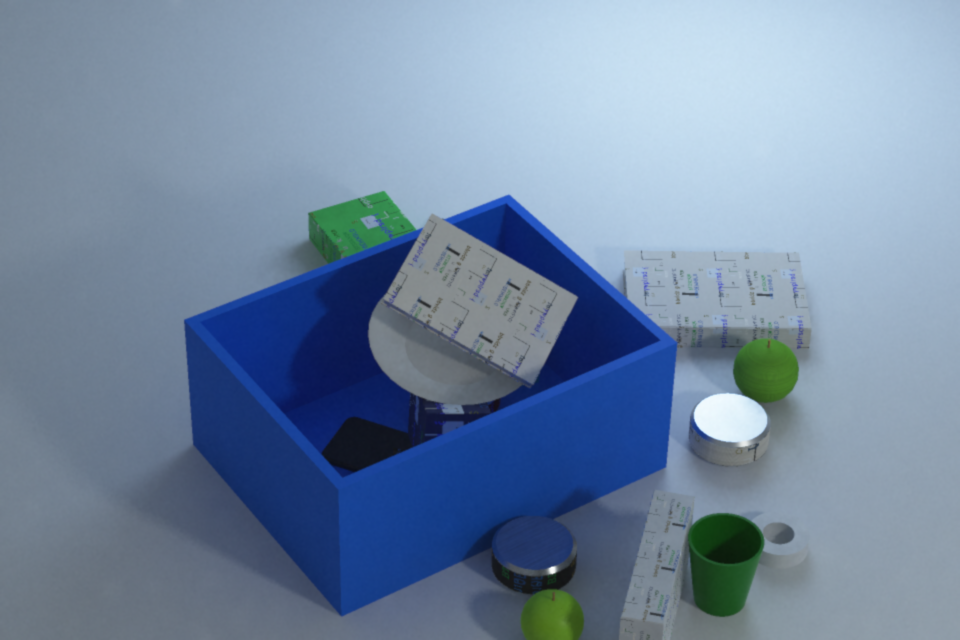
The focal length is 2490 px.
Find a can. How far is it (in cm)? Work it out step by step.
Location: (533, 554)
Edge pixels: (492, 555), (576, 555)
Span in the image = 576 - 492 = 84 px
Physical span: about 8.3 cm
Depth = focal length * physical span / span in the image = 2490 * 8.3 / 84 = 246.0 cm
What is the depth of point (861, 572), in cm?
250.1
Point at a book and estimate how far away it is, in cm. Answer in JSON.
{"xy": [720, 296], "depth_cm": 279.6}
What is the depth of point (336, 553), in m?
2.393
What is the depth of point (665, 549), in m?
2.387
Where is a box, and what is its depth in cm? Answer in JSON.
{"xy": [658, 569], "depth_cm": 236.6}
